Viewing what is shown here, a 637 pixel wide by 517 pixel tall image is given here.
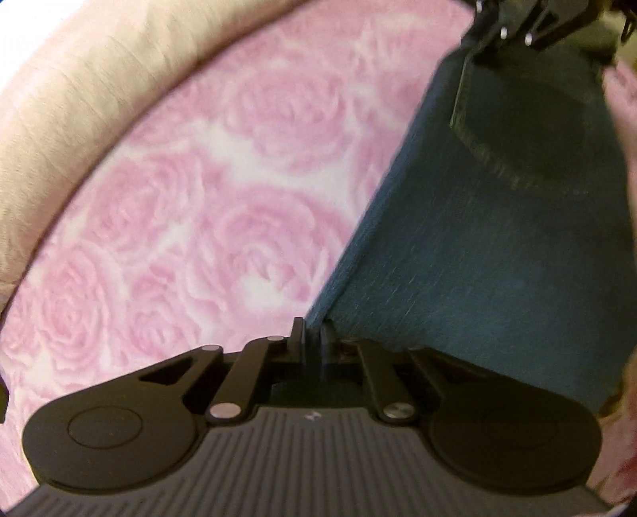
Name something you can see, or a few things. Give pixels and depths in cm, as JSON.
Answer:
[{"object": "pink rose-patterned bedspread", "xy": [207, 207], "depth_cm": 23.4}]

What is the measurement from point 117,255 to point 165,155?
10.9cm

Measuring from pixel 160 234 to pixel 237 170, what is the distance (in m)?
0.087

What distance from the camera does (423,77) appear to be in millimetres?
272

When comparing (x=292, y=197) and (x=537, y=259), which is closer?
(x=537, y=259)

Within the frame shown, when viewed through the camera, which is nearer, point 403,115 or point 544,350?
point 544,350

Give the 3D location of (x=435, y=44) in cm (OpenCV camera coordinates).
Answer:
(16.2, -29.3, 29.5)

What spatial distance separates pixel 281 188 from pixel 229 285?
0.088m

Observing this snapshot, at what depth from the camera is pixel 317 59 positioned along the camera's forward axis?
29.2 cm

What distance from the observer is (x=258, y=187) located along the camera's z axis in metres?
0.237

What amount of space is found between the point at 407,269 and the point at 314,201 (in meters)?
0.092

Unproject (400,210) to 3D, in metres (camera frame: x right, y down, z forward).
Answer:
(0.058, -0.034, 0.193)

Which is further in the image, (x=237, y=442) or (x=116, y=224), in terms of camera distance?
(x=116, y=224)

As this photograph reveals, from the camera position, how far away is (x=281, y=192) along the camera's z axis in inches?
9.19

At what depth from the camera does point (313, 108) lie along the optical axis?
10.35 inches

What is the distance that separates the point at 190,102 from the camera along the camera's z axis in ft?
0.915

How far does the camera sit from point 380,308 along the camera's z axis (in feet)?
0.581

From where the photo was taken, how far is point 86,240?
23.7cm
